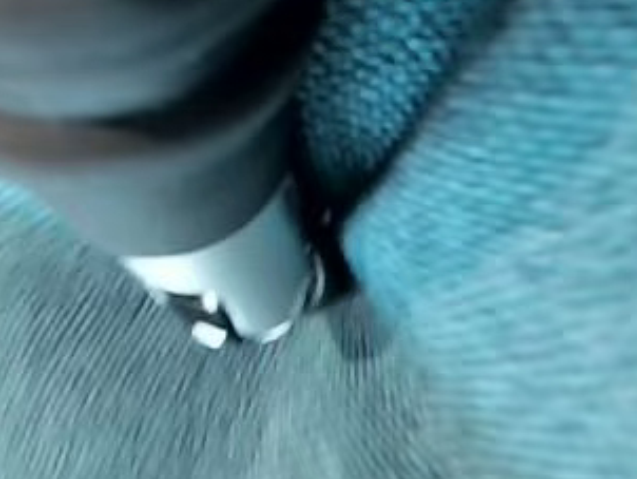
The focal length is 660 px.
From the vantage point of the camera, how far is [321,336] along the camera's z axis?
11.6 cm

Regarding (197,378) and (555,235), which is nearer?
(555,235)

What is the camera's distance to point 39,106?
0.282 feet

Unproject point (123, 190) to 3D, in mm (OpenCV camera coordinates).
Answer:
(-27, -7, 92)

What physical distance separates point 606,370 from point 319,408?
0.048 metres

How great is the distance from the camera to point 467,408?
0.098 metres

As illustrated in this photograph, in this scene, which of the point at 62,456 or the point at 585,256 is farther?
the point at 62,456

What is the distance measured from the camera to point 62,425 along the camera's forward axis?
0.378 feet

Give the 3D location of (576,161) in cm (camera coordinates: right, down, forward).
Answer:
(3.2, -1.0, 8.1)

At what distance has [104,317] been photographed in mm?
120

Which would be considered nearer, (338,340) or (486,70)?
(486,70)

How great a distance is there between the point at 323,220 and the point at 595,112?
0.050m

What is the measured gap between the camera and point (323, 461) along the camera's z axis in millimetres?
111

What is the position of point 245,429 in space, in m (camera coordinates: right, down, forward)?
(-0.012, 0.032, 0.116)

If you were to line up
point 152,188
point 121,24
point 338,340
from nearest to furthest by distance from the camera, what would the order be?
point 121,24, point 152,188, point 338,340

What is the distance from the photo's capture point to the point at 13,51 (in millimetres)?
76

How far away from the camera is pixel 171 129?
85mm

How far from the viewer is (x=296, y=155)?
4.21 inches

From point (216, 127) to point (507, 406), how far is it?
55 mm

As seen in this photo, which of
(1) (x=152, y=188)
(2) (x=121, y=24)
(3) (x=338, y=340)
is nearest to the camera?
(2) (x=121, y=24)

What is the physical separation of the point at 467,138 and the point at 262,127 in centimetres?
2.8

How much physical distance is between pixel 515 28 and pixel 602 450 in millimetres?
54
